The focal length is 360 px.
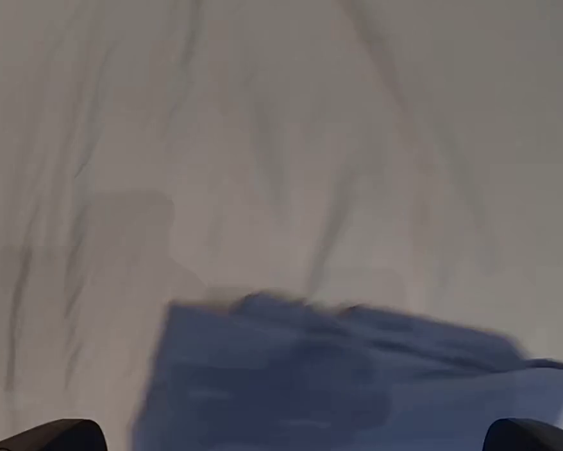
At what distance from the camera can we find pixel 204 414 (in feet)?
0.665

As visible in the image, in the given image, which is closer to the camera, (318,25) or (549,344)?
(549,344)

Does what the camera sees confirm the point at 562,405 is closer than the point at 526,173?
Yes

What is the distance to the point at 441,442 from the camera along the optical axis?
21.1cm

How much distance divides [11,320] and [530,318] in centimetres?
39.5

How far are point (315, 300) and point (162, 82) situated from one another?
208mm

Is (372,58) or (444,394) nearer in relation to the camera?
(444,394)

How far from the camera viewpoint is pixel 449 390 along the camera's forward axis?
223mm

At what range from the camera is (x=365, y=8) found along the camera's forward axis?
13.56 inches

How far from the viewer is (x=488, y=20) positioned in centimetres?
38.9

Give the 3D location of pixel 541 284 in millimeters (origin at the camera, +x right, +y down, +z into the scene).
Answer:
(228, 49, 264)

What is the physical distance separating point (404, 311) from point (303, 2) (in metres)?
0.310

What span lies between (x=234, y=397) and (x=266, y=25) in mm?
312

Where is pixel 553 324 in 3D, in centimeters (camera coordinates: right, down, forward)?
(23.8, 8.3, 25.3)

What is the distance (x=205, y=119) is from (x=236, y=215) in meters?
0.082

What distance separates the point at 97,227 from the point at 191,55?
165 mm

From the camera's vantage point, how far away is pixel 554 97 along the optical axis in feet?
1.183

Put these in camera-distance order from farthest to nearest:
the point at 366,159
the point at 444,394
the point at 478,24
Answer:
the point at 478,24 > the point at 366,159 > the point at 444,394

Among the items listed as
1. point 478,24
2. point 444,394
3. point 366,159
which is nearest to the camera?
point 444,394

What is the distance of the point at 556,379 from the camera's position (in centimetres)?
23.6

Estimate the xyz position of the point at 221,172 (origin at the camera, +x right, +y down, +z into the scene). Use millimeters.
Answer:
(-42, -37, 253)

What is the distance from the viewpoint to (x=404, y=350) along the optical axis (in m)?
0.231

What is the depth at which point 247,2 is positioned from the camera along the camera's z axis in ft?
1.053
